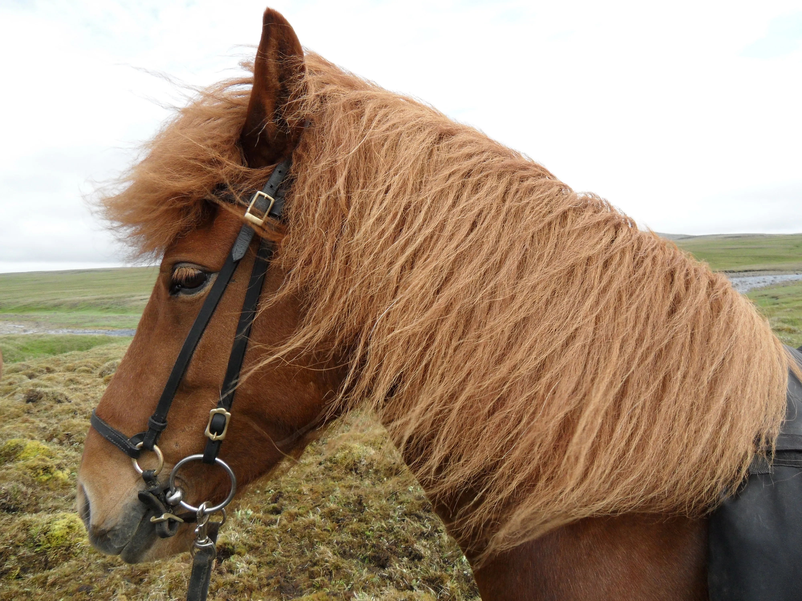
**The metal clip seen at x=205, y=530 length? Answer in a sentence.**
The longest measurement of the metal clip seen at x=205, y=530 is around 71 mm.

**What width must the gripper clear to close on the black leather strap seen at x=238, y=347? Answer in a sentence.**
The black leather strap seen at x=238, y=347 has a width of 17 mm.

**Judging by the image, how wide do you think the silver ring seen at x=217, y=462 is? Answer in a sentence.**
The silver ring seen at x=217, y=462 has a width of 80 mm.

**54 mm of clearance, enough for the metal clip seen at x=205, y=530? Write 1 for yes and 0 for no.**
1

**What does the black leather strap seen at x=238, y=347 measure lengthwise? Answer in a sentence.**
At full length, the black leather strap seen at x=238, y=347 measures close to 257 mm.

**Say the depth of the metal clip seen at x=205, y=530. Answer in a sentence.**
The z-distance from the camera to the metal clip seen at x=205, y=530 is 586 mm.

